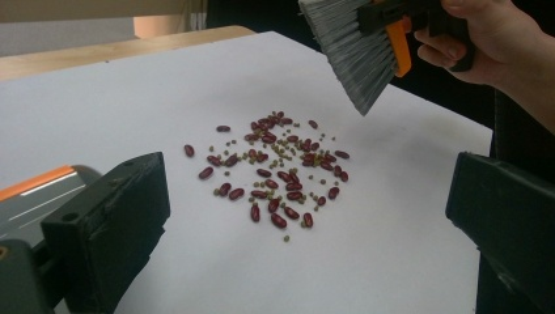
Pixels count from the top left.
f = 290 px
<question>What is the true 3D distance from the point at (x=193, y=266) to the point at (x=110, y=153)?
[1] 19.8 cm [2] 14.1 cm [3] 27.8 cm</question>
<answer>2</answer>
<question>How far is the point at (x=193, y=266) from where the picture was taken?
[1] 76.1 cm [2] 148.6 cm [3] 19.9 cm [4] 39.0 cm</question>
<answer>3</answer>
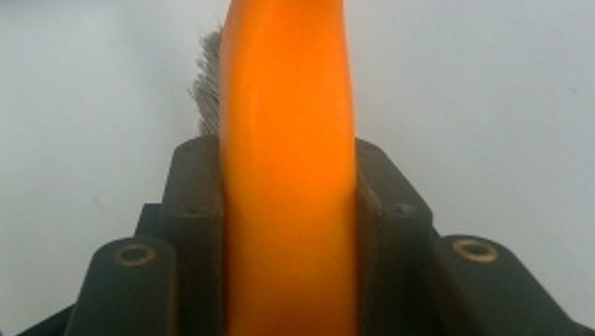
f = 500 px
<question>What is the true 3D distance from the point at (x=564, y=58) to the point at (x=152, y=259)?
[1] 9.6 cm [2] 21.7 cm [3] 6.3 cm [4] 14.4 cm</question>
<answer>2</answer>
<question>How far is the point at (x=509, y=136) from where the picture was taken?
[1] 21.9 cm [2] 31.4 cm</question>
<answer>1</answer>
